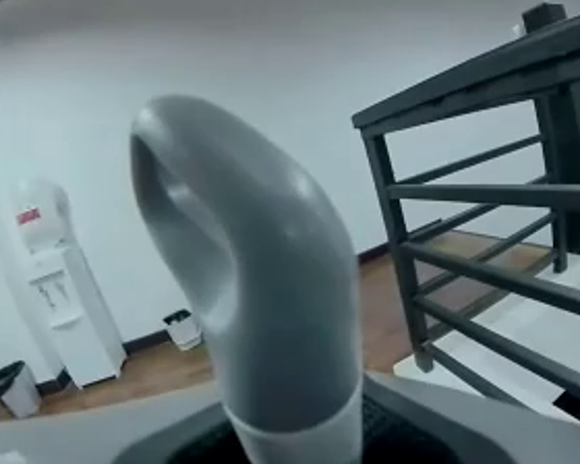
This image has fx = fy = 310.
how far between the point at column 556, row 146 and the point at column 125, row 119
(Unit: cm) Close to 235.9 cm.
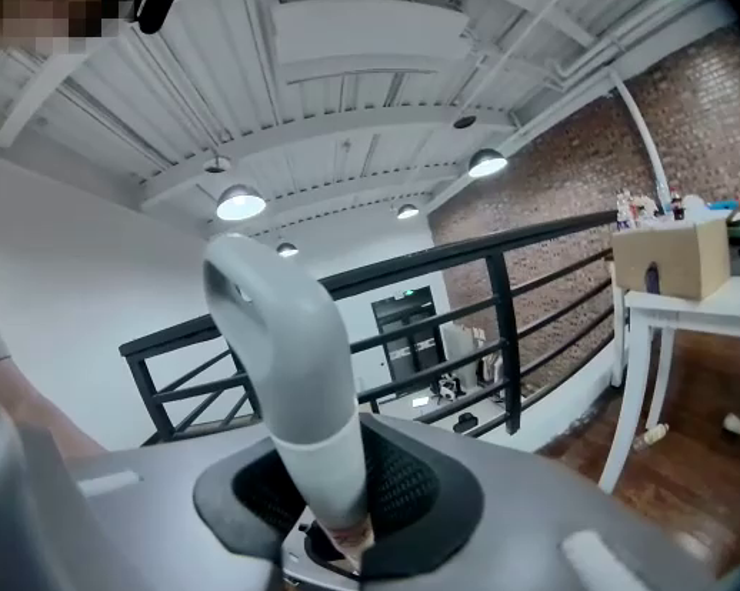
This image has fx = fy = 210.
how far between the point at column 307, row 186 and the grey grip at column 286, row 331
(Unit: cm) Close to 449.5 cm.
